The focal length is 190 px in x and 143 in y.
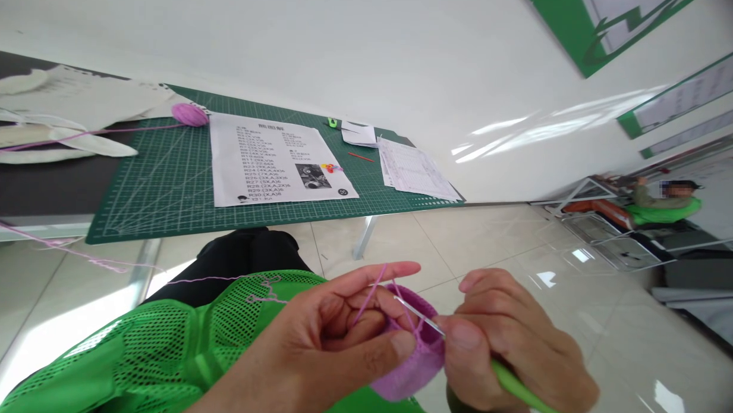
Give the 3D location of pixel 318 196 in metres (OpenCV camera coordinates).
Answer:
(-0.079, -0.022, 0.316)

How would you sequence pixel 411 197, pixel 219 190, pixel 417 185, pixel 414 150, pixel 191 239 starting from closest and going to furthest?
pixel 219 190, pixel 411 197, pixel 417 185, pixel 414 150, pixel 191 239

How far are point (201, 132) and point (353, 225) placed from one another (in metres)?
0.962

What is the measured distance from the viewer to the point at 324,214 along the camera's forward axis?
0.297 meters

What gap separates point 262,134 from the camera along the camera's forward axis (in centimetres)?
37.1

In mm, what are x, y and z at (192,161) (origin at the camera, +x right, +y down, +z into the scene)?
(-246, -84, 271)

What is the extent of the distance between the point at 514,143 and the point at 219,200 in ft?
4.197

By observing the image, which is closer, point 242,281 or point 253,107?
point 242,281

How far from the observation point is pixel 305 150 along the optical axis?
38.7 cm

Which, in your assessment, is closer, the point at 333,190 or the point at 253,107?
the point at 333,190

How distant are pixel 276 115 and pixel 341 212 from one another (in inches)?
14.44

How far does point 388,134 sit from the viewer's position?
2.048 ft

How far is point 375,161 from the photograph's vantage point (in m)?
0.469

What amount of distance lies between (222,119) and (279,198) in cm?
25.3

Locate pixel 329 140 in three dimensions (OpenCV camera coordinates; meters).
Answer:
(-0.089, -0.214, 0.457)

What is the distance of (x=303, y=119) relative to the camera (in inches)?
18.82

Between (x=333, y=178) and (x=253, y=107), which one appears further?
(x=253, y=107)

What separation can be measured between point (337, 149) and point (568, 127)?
4.322ft

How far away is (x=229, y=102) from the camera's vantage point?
1.317 ft

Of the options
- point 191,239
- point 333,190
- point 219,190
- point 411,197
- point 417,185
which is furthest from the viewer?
point 191,239

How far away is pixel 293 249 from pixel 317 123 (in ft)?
1.457

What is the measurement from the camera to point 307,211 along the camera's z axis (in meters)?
0.288

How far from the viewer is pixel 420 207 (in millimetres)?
411
